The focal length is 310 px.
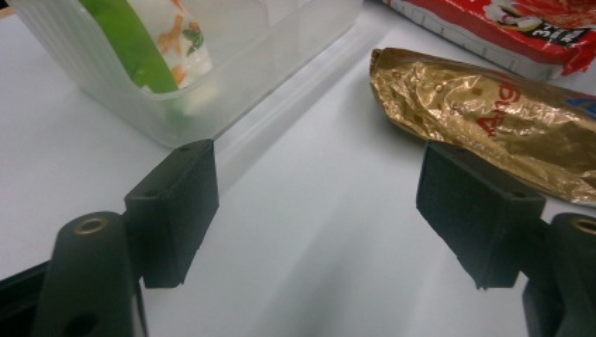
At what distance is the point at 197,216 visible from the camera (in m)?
0.088

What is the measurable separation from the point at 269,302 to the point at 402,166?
0.359ft

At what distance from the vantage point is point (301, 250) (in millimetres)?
151

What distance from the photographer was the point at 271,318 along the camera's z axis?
13.2 cm

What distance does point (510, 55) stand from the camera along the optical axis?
0.228 metres

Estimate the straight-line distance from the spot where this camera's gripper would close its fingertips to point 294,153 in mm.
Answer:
81

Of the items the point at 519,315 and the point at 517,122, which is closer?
the point at 519,315

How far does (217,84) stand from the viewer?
0.161m

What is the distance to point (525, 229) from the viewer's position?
71 mm

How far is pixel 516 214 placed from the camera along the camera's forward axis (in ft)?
0.230

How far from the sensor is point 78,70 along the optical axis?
181 millimetres

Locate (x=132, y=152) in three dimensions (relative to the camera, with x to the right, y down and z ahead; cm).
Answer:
(-10.1, -1.0, 18.6)

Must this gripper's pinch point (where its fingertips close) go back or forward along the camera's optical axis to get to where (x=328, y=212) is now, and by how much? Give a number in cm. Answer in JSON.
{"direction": "forward", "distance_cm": 5.7}

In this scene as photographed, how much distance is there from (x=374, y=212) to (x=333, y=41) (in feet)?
0.542

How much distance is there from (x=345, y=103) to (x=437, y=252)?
0.117 m

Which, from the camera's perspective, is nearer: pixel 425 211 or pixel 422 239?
pixel 425 211

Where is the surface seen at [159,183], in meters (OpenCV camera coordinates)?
(-0.034, 0.004, 0.075)

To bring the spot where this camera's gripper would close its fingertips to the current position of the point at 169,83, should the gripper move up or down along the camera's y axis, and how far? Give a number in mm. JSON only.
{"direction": "up", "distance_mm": 40}

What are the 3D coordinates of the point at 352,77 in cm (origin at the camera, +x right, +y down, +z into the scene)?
(4.2, -7.1, 23.6)

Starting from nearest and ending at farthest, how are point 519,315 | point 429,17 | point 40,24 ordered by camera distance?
point 519,315
point 40,24
point 429,17

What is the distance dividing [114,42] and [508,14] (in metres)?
0.273

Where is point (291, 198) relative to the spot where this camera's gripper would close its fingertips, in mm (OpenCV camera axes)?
(-8, 21, 61)

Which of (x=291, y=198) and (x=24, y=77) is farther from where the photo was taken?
(x=24, y=77)

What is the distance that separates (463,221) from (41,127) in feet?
0.802

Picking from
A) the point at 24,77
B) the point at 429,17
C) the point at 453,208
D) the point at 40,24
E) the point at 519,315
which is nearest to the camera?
the point at 453,208

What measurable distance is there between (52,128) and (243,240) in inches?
6.01

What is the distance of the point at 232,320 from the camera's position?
0.131 metres
